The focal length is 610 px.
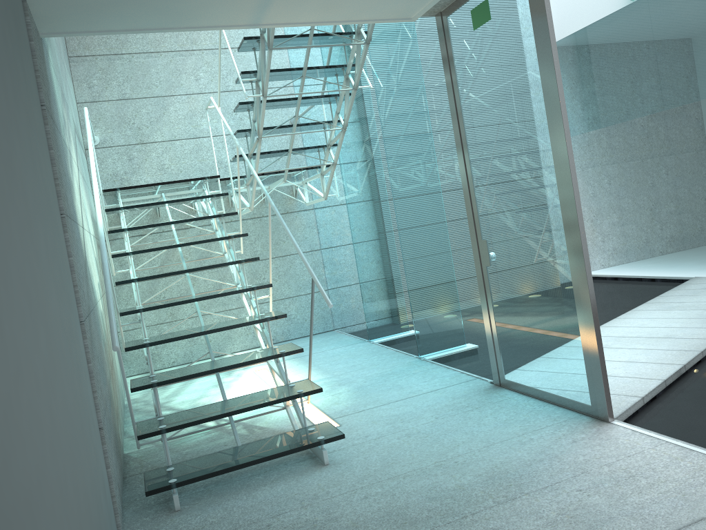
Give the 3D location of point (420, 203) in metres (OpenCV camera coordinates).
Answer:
(0.43, -0.26, 3.86)

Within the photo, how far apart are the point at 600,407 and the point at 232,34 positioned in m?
4.69

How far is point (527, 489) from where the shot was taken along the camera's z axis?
211 centimetres

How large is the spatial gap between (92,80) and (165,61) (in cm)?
65

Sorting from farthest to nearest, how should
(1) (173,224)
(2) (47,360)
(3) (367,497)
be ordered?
(1) (173,224)
(3) (367,497)
(2) (47,360)

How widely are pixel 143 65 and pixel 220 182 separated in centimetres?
147

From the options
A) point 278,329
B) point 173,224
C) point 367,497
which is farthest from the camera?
point 278,329

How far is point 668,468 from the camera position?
2.09 m

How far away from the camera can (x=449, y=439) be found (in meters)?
2.69

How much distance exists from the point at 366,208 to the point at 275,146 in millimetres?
1581

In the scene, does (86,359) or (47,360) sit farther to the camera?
(86,359)

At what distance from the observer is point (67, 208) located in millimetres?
2439

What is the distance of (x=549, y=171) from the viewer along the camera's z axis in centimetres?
267

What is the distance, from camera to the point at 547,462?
230 centimetres

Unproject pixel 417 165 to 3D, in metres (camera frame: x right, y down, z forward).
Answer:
(0.40, -0.49, 3.82)

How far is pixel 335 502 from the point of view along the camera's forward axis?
88.6 inches

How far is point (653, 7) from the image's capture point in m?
5.62

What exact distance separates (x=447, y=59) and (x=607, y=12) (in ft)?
12.3

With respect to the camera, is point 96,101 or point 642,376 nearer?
point 642,376

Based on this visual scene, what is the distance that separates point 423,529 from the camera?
1.96 m

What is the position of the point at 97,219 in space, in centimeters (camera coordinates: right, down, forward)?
(-127, -12, 304)

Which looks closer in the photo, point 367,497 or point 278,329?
point 367,497

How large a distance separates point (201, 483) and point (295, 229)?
348 centimetres
